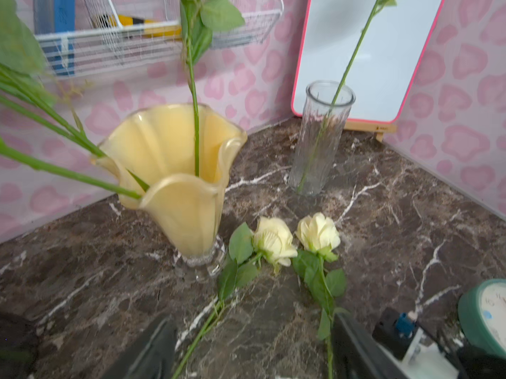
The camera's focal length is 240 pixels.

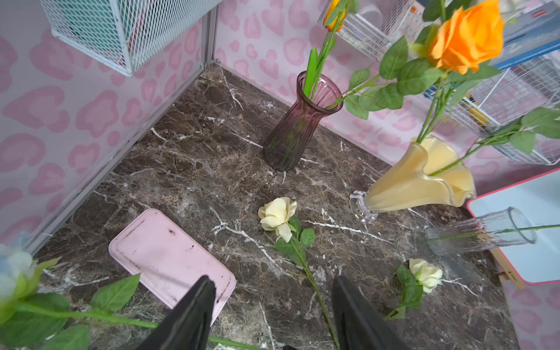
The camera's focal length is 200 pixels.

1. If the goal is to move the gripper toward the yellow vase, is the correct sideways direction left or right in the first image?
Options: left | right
left
